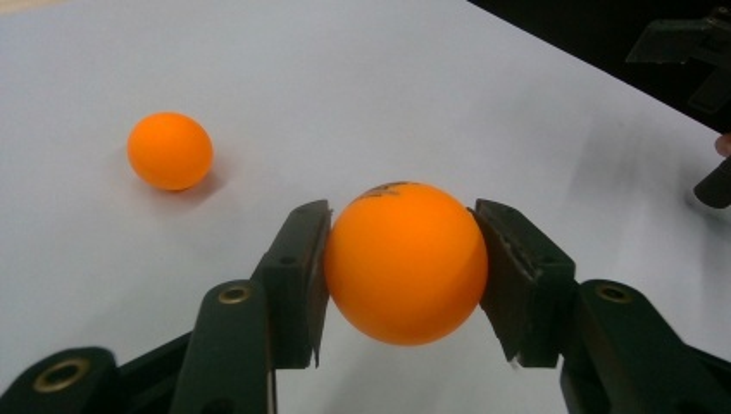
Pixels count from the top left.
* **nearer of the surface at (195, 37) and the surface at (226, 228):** surface at (226, 228)
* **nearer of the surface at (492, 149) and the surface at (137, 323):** surface at (137, 323)
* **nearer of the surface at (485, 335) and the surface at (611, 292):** surface at (611, 292)
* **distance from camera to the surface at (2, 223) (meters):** 0.174
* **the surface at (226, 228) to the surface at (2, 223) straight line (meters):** 0.100
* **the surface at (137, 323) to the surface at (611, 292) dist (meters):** 0.175
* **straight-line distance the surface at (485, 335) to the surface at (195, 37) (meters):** 0.293
